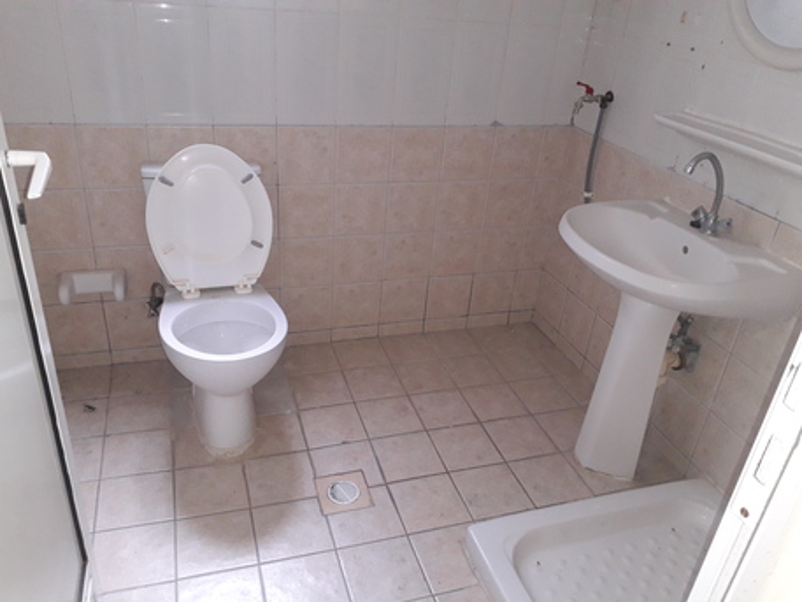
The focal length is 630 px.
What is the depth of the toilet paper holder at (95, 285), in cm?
208.0
